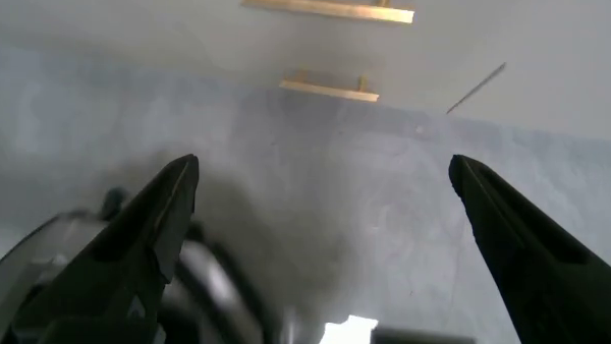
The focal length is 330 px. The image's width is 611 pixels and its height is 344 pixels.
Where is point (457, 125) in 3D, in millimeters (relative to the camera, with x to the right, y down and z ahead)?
(307, -94, 672)

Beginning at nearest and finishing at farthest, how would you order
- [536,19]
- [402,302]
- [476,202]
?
[476,202]
[536,19]
[402,302]

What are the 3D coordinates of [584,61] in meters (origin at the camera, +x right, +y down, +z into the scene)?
(0.291, -0.115, 0.347)

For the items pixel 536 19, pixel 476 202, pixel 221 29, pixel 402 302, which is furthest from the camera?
pixel 402 302

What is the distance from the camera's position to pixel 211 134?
70.3cm

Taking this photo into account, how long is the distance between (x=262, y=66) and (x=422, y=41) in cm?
24.7

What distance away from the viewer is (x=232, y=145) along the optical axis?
27.42 inches

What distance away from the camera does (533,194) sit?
64.9cm

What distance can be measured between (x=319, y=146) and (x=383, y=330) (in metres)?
0.38

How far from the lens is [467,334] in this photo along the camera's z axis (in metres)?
0.62

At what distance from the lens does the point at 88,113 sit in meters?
0.74

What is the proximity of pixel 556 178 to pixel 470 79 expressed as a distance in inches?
14.67

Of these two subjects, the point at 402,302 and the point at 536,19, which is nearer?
the point at 536,19

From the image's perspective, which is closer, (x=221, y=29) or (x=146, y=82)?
(x=221, y=29)

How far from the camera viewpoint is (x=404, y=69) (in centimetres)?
43.6

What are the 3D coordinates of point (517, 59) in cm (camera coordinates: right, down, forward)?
(23.4, -12.4, 36.5)

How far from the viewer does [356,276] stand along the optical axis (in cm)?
64.8

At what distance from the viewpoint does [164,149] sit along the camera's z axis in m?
0.71

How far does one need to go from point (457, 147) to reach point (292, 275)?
1.374 feet

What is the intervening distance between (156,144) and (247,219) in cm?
26.0

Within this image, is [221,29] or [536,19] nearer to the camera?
[536,19]

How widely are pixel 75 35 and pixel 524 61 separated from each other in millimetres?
633

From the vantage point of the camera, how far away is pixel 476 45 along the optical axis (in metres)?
0.35
